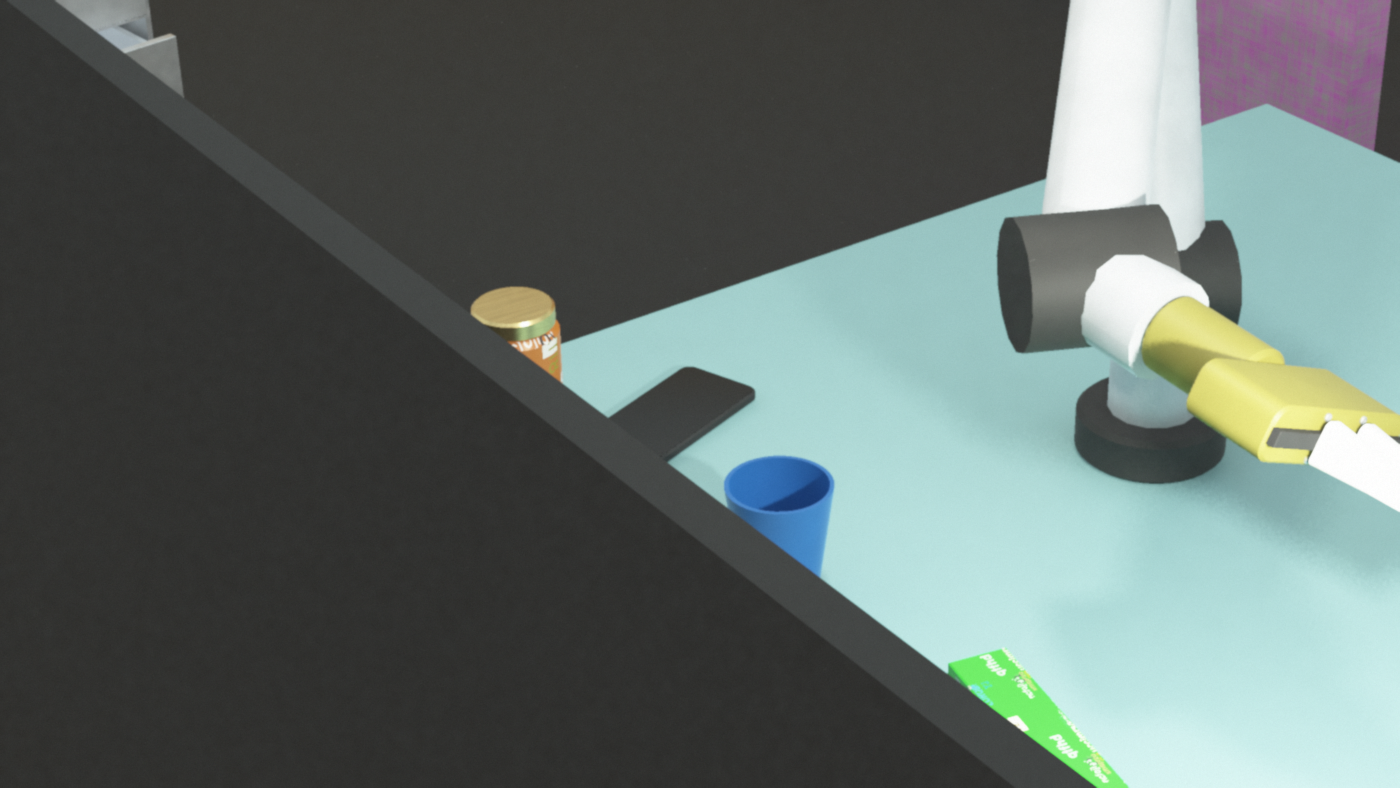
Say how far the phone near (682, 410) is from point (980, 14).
Roughly 2.90 m.
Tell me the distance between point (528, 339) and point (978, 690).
Roughly 0.48 m.
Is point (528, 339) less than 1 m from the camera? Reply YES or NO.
NO.
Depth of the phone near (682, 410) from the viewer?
Roughly 1.98 m.
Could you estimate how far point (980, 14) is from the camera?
Roughly 4.75 m.
